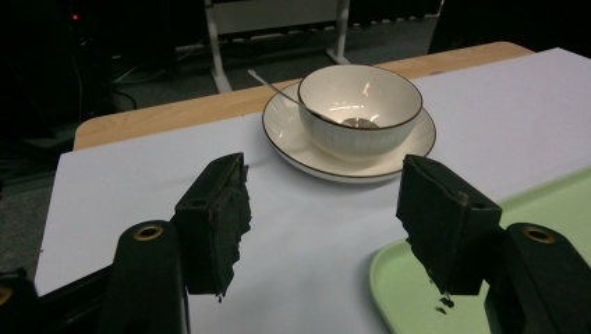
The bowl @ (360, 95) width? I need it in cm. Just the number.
10.9
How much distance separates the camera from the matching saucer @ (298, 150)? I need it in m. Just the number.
0.319
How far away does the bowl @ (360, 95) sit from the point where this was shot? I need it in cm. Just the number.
32.6
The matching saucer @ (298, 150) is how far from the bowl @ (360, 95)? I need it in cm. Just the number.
9.0
